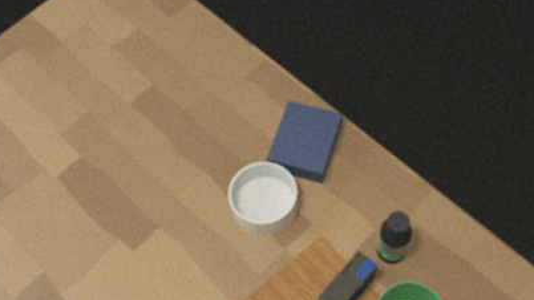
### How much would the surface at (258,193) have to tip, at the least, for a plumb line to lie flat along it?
90°.

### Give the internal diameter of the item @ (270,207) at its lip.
9 centimeters.

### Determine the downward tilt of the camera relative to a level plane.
60°.

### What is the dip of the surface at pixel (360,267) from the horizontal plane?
0°.

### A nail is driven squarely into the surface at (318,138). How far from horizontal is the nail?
90°.

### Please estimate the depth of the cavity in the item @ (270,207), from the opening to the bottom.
4 centimeters.

